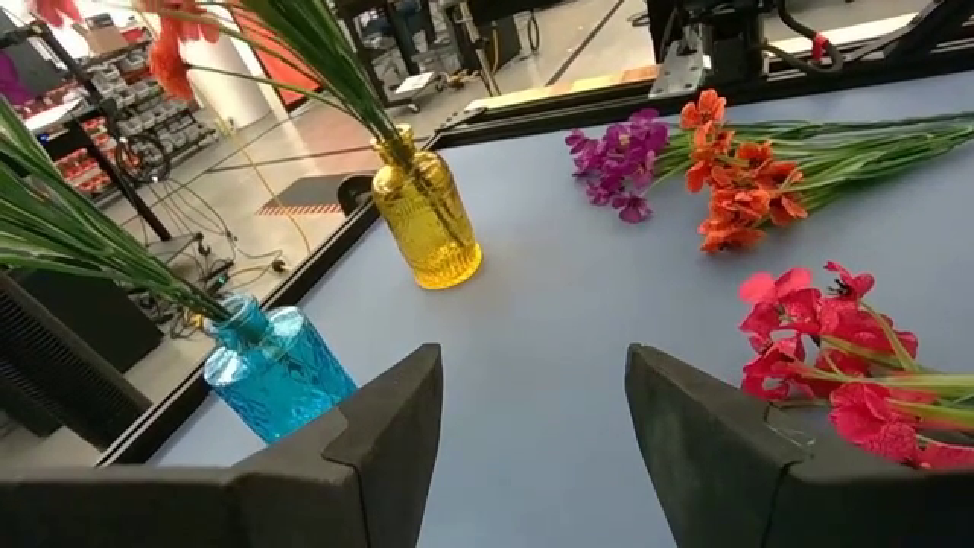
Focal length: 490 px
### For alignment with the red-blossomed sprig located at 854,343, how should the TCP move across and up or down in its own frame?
right by 156 millimeters, down by 49 millimeters

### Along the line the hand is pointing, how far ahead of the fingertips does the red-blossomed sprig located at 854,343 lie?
104 millimeters

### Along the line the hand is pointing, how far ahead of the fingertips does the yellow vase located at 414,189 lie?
273 millimeters

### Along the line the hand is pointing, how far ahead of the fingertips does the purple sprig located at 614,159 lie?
355 millimeters

